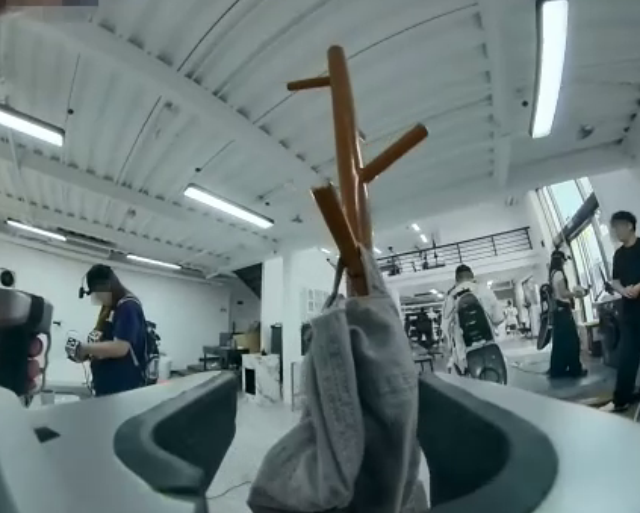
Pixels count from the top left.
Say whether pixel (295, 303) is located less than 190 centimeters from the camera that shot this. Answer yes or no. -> No
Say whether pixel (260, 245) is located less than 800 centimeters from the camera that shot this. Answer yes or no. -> Yes
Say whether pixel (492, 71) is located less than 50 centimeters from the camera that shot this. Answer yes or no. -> No
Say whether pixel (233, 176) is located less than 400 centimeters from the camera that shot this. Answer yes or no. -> Yes
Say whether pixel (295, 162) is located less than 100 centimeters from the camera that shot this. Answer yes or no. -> No
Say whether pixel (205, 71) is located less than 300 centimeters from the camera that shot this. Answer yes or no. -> Yes
